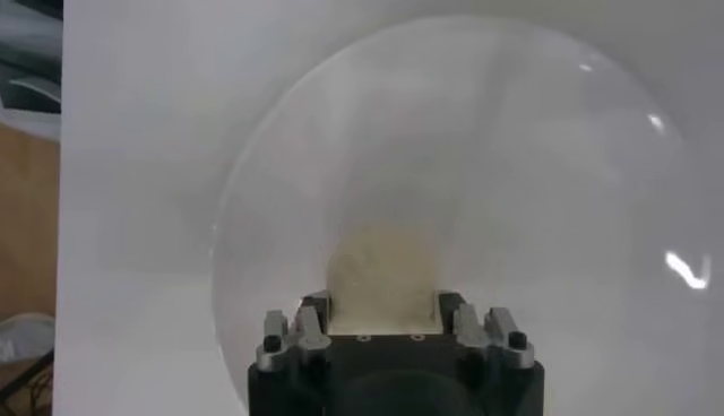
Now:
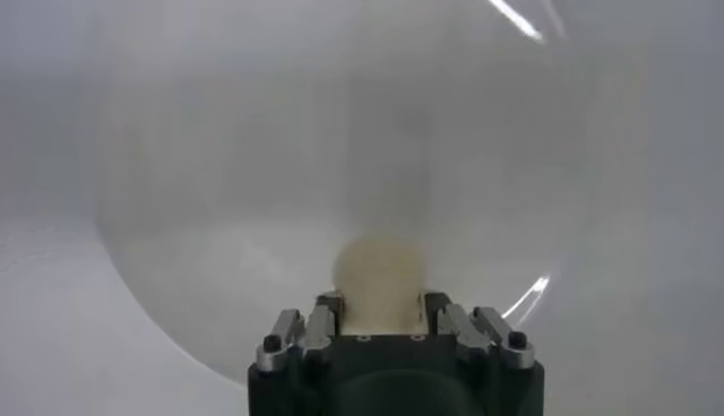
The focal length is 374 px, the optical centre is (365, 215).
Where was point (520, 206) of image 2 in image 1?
[627, 350]
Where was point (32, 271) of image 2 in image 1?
[141, 347]
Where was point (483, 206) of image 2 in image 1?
[589, 345]
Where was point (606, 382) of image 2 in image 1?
out of view
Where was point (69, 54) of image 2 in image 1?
[212, 147]
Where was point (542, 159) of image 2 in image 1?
[656, 307]
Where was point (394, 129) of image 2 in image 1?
[513, 259]
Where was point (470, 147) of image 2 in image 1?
[585, 286]
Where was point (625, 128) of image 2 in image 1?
out of view
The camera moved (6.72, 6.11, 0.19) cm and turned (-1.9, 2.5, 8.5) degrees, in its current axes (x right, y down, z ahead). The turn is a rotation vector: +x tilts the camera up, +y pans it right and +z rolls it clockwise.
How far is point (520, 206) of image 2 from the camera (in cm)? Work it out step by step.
Same point in image 1: (627, 350)
Lens distortion: small
With the camera's turn undone = (627, 350) rotated by (1.9, -2.5, -8.5) degrees = (616, 295)
Shift in x = 616 - 520 = 96 px
Pixels from centre = 616 - 365 = 251 px
Depth = (focal length × move right - pixels from centre × move ahead) / shift = (374 × 6.72 - 251 × 0.19) / 96 = (2513.28 - 47.69) / 96 = 2465.59 / 96 = 25.7 cm
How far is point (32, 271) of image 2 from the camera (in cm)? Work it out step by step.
Same point in image 1: (141, 347)
Lens distortion: small
With the camera's turn undone = (141, 347) rotated by (1.9, -2.5, -8.5) degrees = (143, 370)
Shift in x = 143 - 32 = 111 px
Pixels from centre = 143 - 365 = -222 px
Depth = (focal length × move right - pixels from centre × move ahead) / shift = (374 × 6.72 - (-222) × 0.19) / 111 = (2513.28 - (-42.18)) / 111 = 2555.46 / 111 = 23.0 cm
